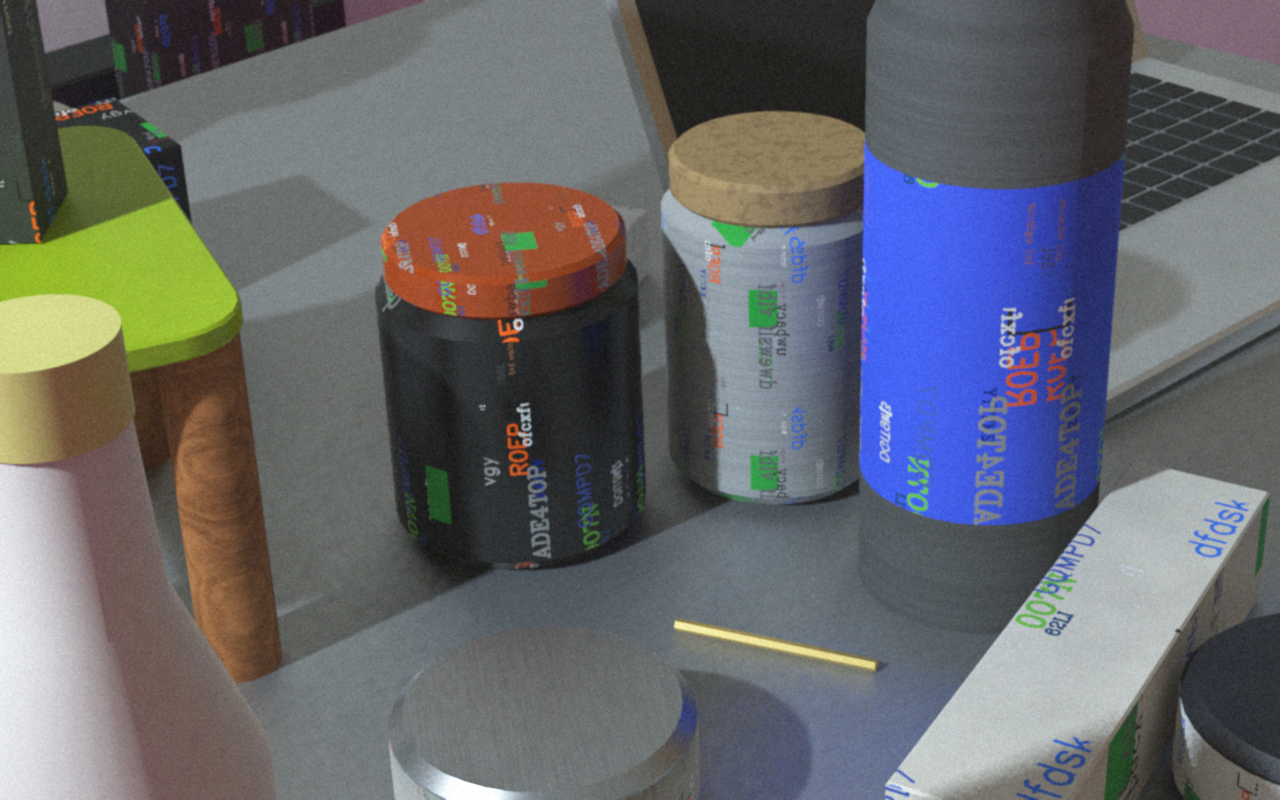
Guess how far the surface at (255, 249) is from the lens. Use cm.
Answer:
About 96.9 centimetres.
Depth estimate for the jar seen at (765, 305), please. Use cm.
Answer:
It's 72.2 centimetres away.
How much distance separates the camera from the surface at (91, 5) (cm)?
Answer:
297.1 centimetres from the camera.
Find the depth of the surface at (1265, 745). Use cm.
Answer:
Roughly 58.0 centimetres.
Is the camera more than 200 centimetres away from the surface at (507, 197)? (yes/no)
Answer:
no
